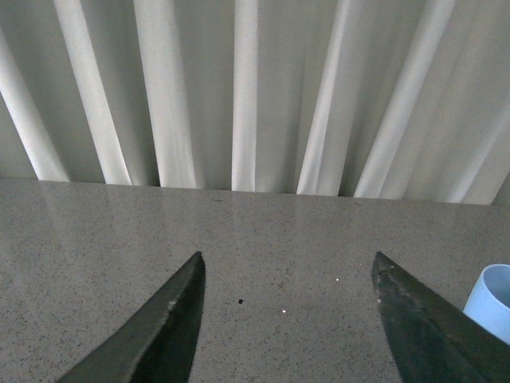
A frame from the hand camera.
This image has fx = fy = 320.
From the fingertips, how far forward (along the gripper axis) is the blue cup @ (x=488, y=306)? No need to be exact. 139 mm.
How big is the sideways gap from the hand to the blue cup @ (x=488, y=306), and which way? No need to be exact. Right 224 mm.
Where is the blue cup @ (x=488, y=306) vertically relative to where my hand is pointing, in the wrist camera image? No need to be exact. Down 183 mm.
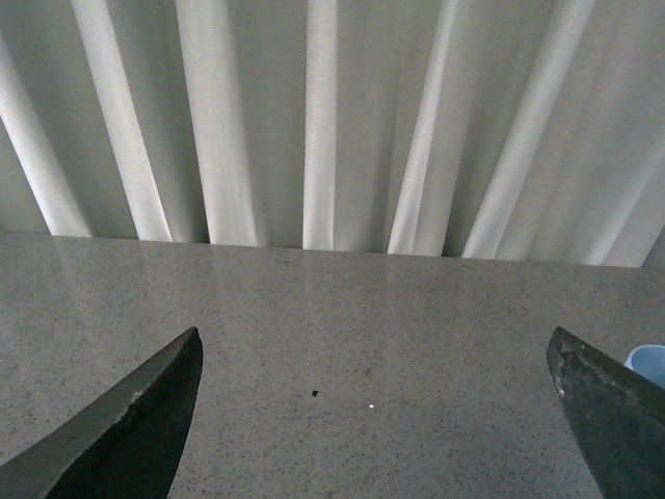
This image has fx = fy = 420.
From the fingertips, how far forward (along the gripper axis) is the blue cup @ (x=645, y=359)? No need to be exact. 184 mm.
How big is the sideways gap from the hand to the blue cup @ (x=645, y=359), and which way? No need to be exact. Right 262 mm.
Where is the blue cup @ (x=645, y=359) vertically relative to where my hand is pointing, in the wrist camera image? No need to be exact. Down 185 mm.
